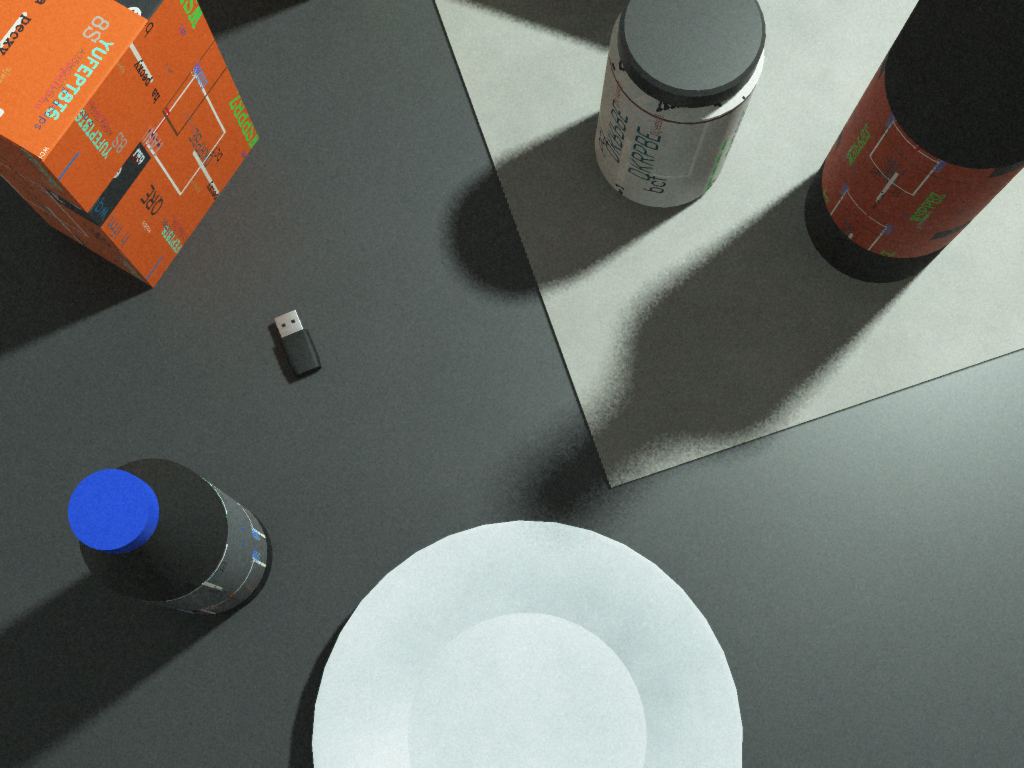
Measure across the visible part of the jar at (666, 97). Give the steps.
Actual size ≈ 6.6 cm
Opposite edges: (603, 88), (745, 109)
Size in pixels = sqrt((745 - 603)^2 + (109 - 88)^2) = 144 px
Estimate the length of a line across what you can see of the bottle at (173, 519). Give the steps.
Actual size ≈ 5.5 cm
Opposite edges: (153, 602), (187, 468)
Size in pixels = sqrt((187 - 153)^2 + (602 - 468)^2) = 138 px
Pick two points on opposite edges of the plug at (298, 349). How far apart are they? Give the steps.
Actual size ≈ 3.4 cm
Opposite edges: (284, 314), (309, 373)
Size in pixels = sqrt((309 - 284)^2 + (373 - 314)^2) = 64 px
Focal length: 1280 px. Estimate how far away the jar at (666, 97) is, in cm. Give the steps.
Depth = focal length * actual size / size in pixels = 1280 * 6.6 / 144 = 58.7 cm
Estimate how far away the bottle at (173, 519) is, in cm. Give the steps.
Depth = focal length * actual size / size in pixels = 1280 * 5.5 / 138 = 51.0 cm
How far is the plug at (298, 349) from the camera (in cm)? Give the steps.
Depth = focal length * actual size / size in pixels = 1280 * 3.4 / 64 = 68.0 cm
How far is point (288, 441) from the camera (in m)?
0.652
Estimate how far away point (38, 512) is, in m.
0.643
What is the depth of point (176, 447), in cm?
65.1
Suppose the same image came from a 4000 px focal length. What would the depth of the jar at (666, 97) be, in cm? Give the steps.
Depth = focal length * actual size / size in pixels = 4000 * 6.6 / 144 = 183.3 cm
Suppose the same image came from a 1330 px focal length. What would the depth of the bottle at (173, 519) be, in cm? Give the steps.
Depth = focal length * actual size / size in pixels = 1330 * 5.5 / 138 = 53.0 cm
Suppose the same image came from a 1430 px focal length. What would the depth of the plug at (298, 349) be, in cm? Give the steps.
Depth = focal length * actual size / size in pixels = 1430 * 3.4 / 64 = 76.0 cm
